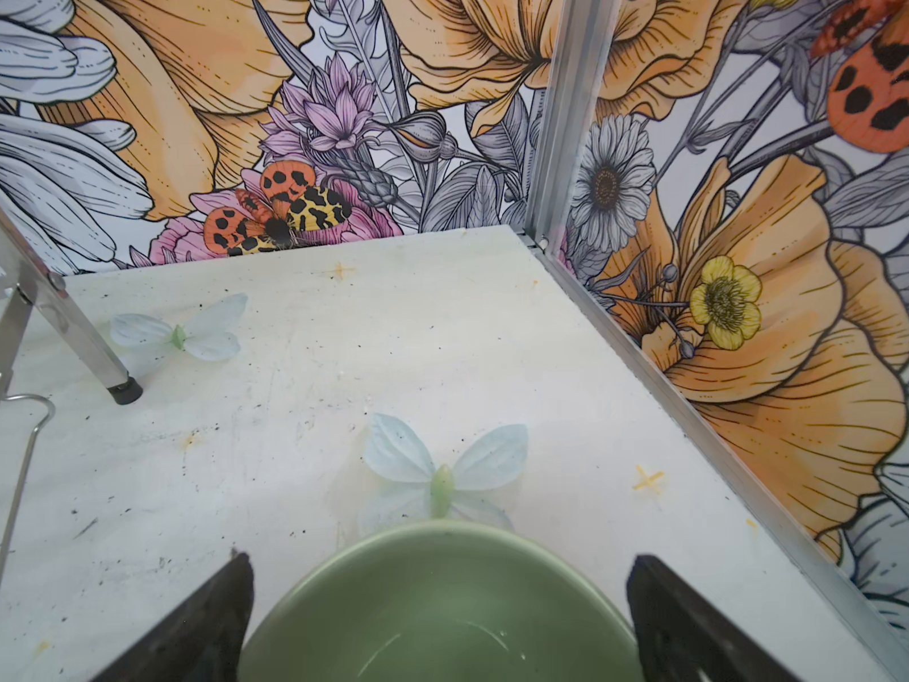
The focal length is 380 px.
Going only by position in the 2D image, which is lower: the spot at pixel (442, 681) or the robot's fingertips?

the spot at pixel (442, 681)

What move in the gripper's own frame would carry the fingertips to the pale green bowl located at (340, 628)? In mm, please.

left by 26 mm, down by 18 mm, forward by 0 mm

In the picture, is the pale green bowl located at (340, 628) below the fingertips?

yes

